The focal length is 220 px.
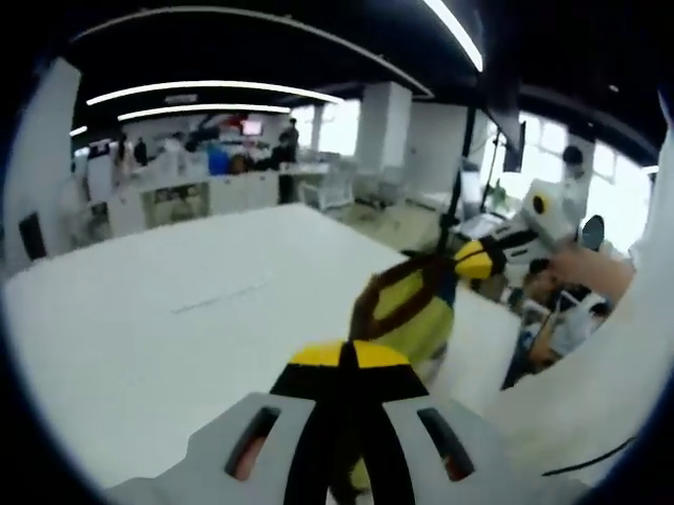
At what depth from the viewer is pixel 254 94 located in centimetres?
514.6

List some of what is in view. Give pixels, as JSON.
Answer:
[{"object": "white table", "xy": [158, 347]}]

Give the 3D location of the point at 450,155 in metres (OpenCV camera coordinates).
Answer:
(2.204, -1.936, 4.106)

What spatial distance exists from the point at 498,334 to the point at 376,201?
10.654 feet

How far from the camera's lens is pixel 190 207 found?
3076 mm

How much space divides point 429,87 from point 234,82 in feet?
13.679

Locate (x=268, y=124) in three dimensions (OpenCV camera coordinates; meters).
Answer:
(-2.607, -4.059, 6.348)

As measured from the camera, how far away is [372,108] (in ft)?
12.418

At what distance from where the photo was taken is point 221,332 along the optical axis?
0.373m

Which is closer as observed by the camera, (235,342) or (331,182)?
(235,342)

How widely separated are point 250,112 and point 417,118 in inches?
202.55

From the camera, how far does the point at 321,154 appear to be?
431.9cm

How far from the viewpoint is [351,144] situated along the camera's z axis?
18.997ft

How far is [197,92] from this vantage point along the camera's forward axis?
150.95 inches

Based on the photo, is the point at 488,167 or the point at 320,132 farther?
the point at 320,132

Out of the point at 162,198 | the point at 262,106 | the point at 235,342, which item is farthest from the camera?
the point at 262,106

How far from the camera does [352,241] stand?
859 mm

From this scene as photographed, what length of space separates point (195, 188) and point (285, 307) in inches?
177.07
